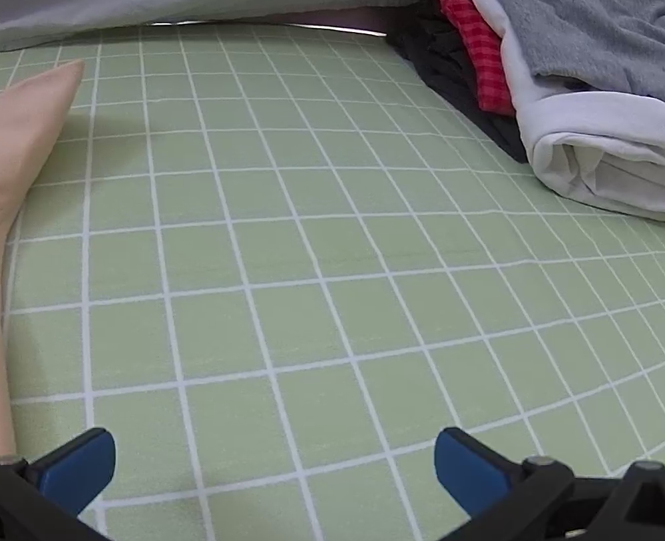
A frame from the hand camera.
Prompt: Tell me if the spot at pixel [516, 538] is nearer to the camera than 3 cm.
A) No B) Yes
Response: A) No

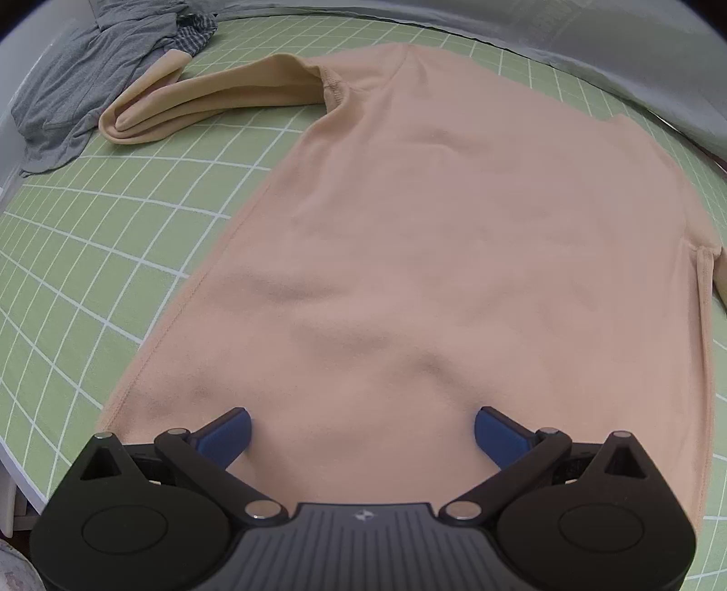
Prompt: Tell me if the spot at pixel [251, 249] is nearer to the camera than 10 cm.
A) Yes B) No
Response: B) No

